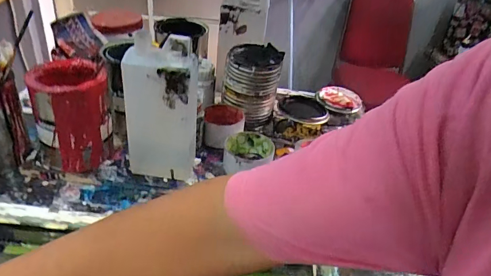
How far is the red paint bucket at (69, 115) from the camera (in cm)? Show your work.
Opposite edges: (68, 59), (68, 172)
Physical size ≈ 17.8 cm
Apparent size = 172 - 59 = 113 px
Focal length ≈ 380 px
Depth = focal length × physical size / apparent size = 380 × 17.8 / 113 = 59.9 cm
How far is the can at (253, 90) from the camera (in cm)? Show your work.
Opposite edges: (268, 42), (249, 128)
Physical size ≈ 16.9 cm
Apparent size = √((268 - 249)² + (128 - 42)²) = 88 px
Depth = focal length × physical size / apparent size = 380 × 16.9 / 88 = 73.0 cm
